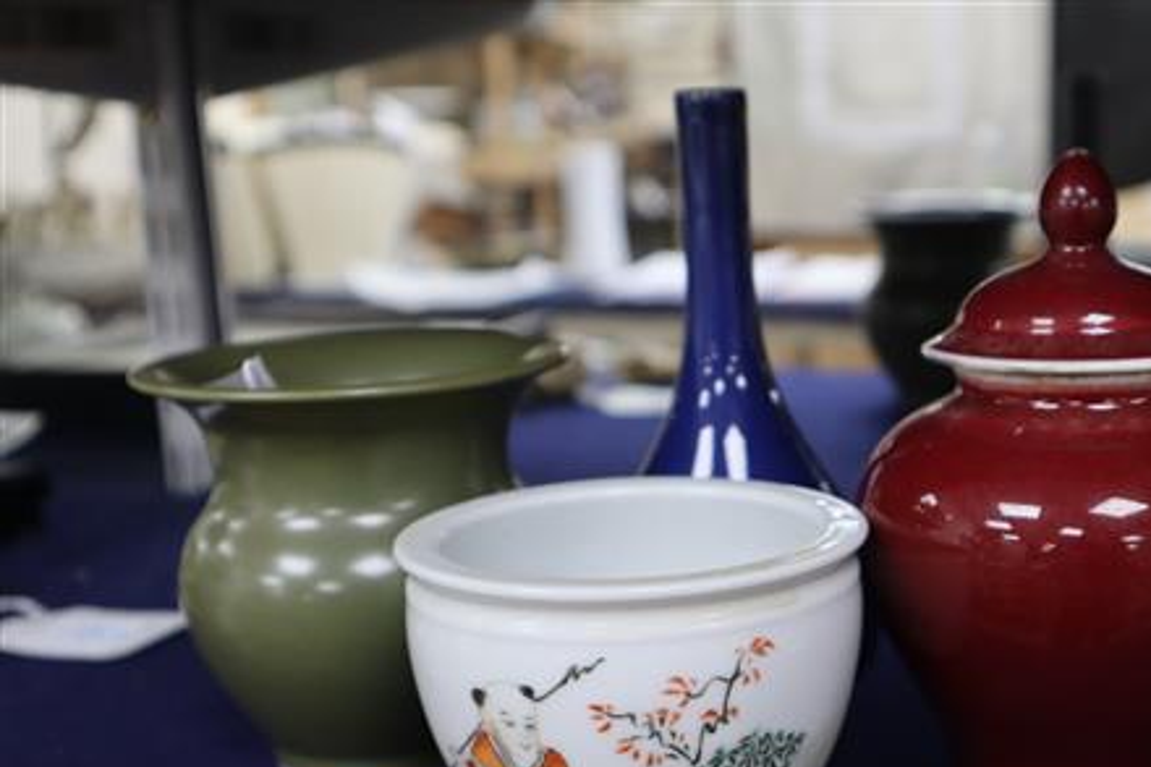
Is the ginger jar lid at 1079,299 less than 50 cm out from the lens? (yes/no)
No
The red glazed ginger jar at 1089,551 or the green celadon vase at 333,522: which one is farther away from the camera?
That's the green celadon vase.
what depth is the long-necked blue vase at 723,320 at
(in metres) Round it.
I'd say 0.99 m.
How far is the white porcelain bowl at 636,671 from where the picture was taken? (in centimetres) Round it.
About 79 cm from the camera.
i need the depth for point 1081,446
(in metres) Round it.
0.83 m from the camera.
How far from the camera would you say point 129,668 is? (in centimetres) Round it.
Looks like 110 cm.
